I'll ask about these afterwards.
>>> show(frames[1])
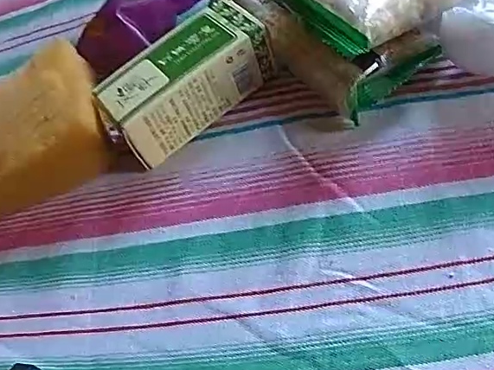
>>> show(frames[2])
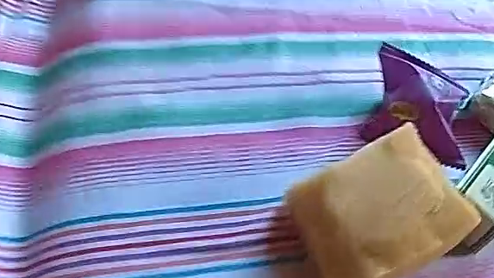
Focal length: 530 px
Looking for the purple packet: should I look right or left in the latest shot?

right

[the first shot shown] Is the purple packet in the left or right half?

left

